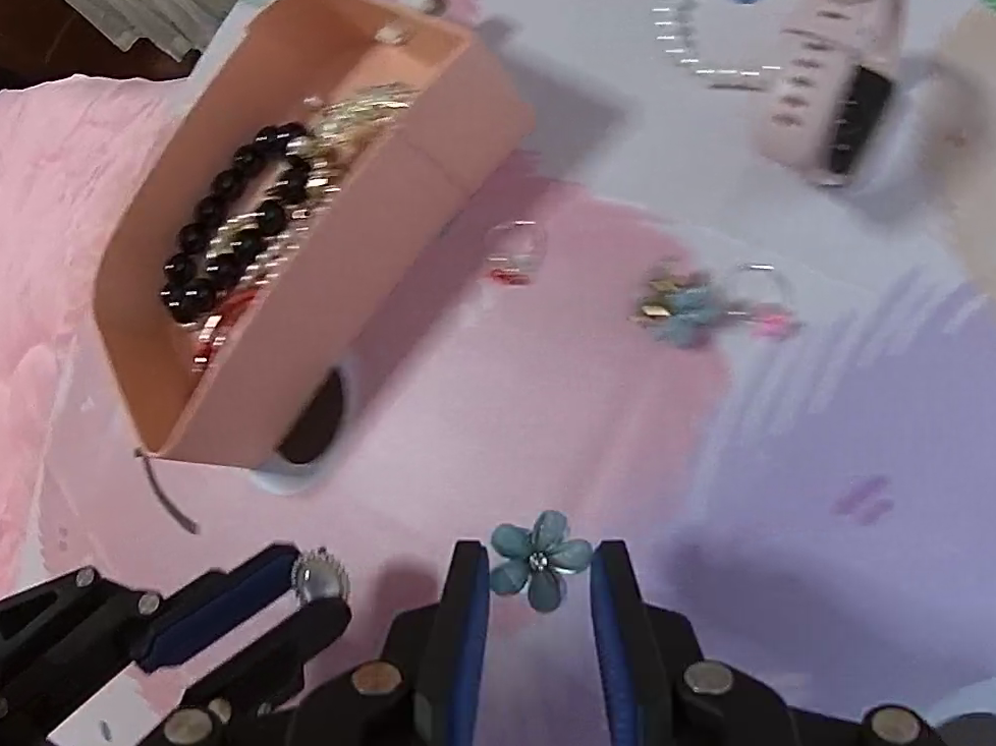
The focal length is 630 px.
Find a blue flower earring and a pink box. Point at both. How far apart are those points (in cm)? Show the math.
Blue flower earring: pixel (544, 557), depth ≈ 13.7 cm
Pink box: pixel (312, 42), depth ≈ 23.4 cm
Offset across the image ≈ 22.1 cm
Depth offset = 23.4 - 13.7 = 9.7 cm
Straight-line distance = √(offset across the image² + depth offset²) = √(22.1² + 9.7²) = 24.1 cm
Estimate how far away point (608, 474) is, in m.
0.171
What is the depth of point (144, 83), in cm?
65.5
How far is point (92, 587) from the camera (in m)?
0.145
